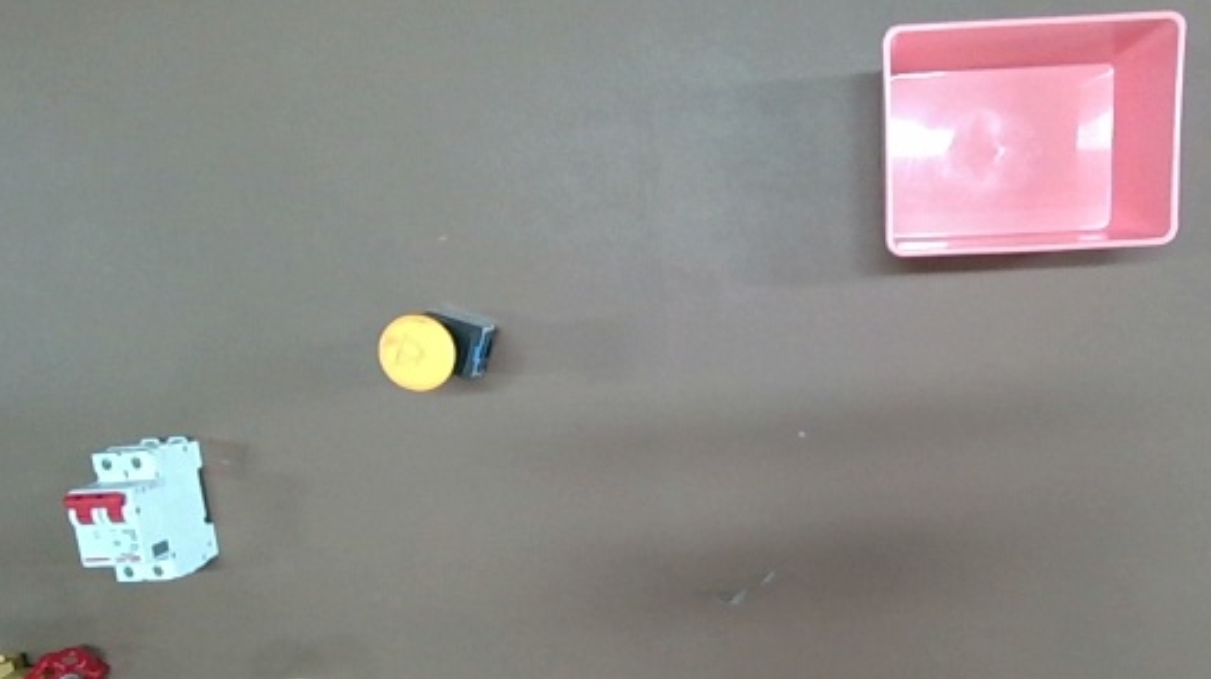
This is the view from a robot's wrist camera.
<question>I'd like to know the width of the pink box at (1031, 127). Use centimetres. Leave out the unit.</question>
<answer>14.9</answer>
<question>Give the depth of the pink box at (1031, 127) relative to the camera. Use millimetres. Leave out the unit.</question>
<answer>509</answer>
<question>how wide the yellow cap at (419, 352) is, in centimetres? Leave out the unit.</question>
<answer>3.9</answer>
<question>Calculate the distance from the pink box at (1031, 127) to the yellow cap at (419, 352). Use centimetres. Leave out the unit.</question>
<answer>35.3</answer>
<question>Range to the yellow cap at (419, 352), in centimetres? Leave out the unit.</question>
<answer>46.6</answer>
